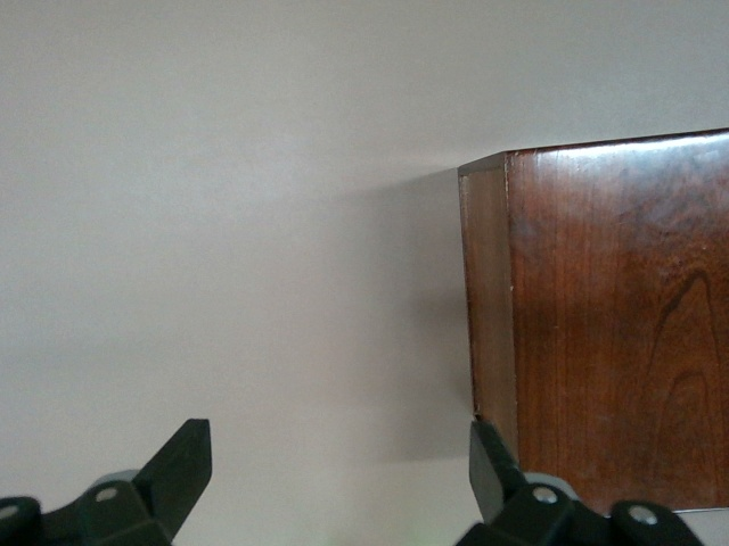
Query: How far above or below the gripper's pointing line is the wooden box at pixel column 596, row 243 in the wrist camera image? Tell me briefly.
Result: About 7.3 centimeters up.
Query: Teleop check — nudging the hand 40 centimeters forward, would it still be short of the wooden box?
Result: No
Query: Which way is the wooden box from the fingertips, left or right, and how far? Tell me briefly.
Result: Something like 20.0 centimeters right.
